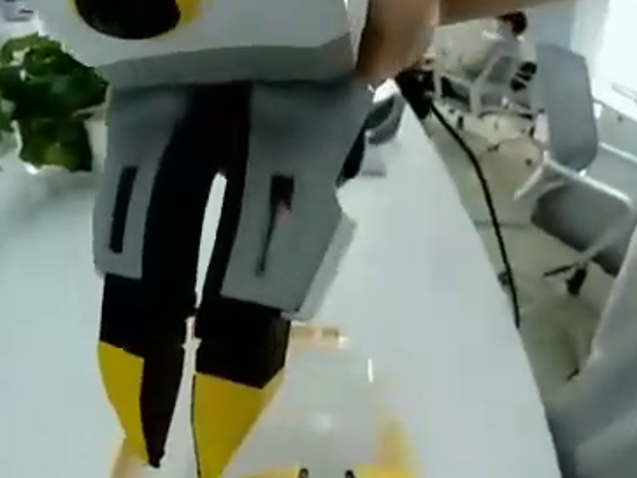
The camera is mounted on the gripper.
the surface at x=371, y=318 depth from viewpoint (inches) ... 11.3
Euclidean the surface at x=371, y=318–the surface at x=250, y=53 (inches) ... 9.5
the surface at x=255, y=410 or the surface at x=555, y=278 in front ... surface at x=255, y=410
